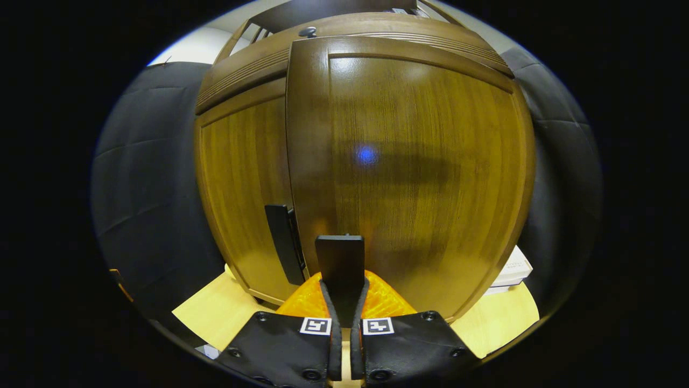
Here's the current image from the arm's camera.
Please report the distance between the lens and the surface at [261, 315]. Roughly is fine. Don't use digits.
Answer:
sixty millimetres
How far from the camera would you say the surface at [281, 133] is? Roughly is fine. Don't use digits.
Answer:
one hundred eighty millimetres
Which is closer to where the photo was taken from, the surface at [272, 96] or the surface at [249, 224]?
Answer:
the surface at [272, 96]
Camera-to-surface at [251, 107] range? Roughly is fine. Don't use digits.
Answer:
one hundred seventy-five millimetres
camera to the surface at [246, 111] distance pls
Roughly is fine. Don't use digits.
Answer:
one hundred seventy-eight millimetres
